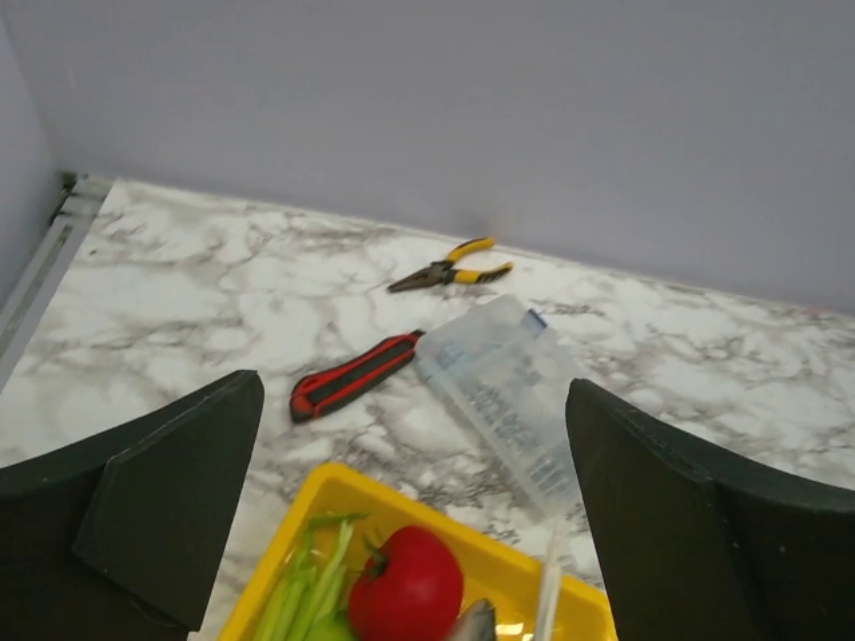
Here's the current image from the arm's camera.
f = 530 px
Q: Give me the side offset to the tomato at (404, 588), measured from the fingertips.
A: Around 1.1 cm left.
Q: If the end effector travels 50 cm straight along where it's pointed, does it stop short of the red-and-black cutter at (354, 378)? (yes/no)
A: no
Q: Which way is the red-and-black cutter at (354, 378) from the fingertips, left or right, and how far?
A: It's 6.4 cm left.
